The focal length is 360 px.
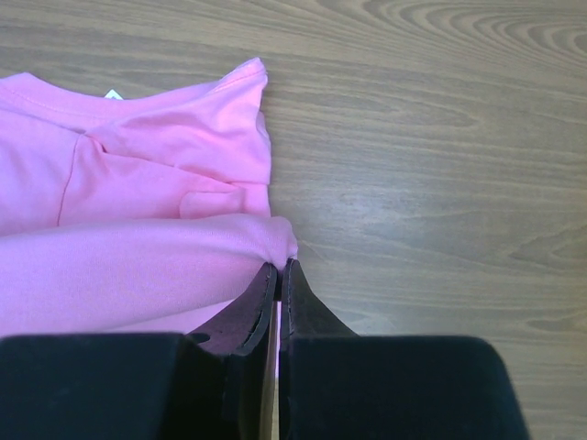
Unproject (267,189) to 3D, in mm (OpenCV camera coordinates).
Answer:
(-21, -25, 268)

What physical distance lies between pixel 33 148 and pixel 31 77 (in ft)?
0.16

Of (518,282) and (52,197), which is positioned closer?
(52,197)

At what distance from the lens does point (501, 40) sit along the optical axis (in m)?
0.29

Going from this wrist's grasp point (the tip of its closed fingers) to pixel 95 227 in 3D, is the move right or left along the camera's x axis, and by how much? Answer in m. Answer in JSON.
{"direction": "left", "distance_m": 0.082}

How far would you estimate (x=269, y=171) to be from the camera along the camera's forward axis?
263 mm

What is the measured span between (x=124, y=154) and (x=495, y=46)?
0.30m

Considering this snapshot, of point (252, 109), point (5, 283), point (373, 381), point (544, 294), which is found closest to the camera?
point (373, 381)

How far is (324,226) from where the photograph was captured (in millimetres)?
287

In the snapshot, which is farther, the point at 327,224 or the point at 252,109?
the point at 327,224

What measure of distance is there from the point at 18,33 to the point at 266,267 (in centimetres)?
26.4

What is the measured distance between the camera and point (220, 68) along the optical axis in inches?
10.60

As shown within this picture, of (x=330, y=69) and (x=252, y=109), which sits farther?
(x=330, y=69)

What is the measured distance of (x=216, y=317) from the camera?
0.290 feet

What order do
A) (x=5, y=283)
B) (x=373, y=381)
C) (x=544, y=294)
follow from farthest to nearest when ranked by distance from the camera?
1. (x=544, y=294)
2. (x=5, y=283)
3. (x=373, y=381)

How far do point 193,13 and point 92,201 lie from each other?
155mm

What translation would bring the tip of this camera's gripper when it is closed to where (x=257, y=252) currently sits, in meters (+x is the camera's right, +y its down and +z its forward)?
(-0.010, -0.007, 0.000)

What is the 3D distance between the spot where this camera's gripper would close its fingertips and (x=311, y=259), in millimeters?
141

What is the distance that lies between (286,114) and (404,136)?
0.313 ft

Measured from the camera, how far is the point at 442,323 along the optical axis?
1.001 feet

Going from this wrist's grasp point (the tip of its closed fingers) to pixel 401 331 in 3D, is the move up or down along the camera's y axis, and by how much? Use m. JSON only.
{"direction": "down", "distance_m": 0.072}

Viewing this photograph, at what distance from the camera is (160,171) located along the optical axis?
25.5 cm

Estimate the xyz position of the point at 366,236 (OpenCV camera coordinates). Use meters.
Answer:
(0.057, 0.011, 0.292)

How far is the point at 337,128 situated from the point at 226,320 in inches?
8.83

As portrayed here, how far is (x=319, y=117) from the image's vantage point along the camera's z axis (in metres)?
0.28

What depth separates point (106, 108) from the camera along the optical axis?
25.8 cm

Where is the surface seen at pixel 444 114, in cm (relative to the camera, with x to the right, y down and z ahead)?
(12.1, -8.8, 29.2)
